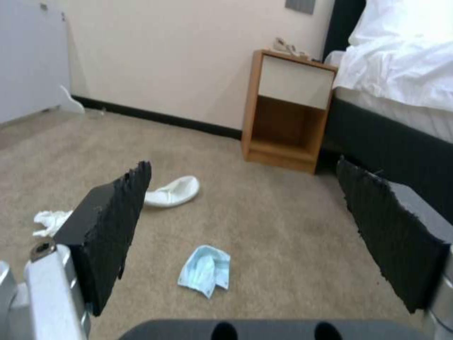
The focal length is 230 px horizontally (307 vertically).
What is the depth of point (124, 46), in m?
1.37
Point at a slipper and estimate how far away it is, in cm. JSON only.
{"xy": [181, 190], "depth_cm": 82.8}
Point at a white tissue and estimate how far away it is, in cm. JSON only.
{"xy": [205, 270], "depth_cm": 55.8}
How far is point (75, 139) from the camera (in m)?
1.07
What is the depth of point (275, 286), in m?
0.59
